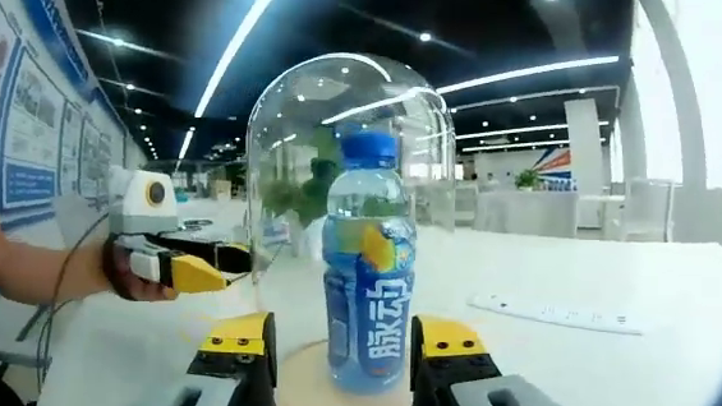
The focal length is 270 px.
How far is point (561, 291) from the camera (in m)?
0.332
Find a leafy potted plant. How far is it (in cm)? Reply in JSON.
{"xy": [528, 179], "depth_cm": 299.8}
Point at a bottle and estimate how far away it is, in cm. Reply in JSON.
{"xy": [368, 230], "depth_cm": 17.2}
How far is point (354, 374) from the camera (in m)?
0.179
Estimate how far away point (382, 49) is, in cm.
315.8
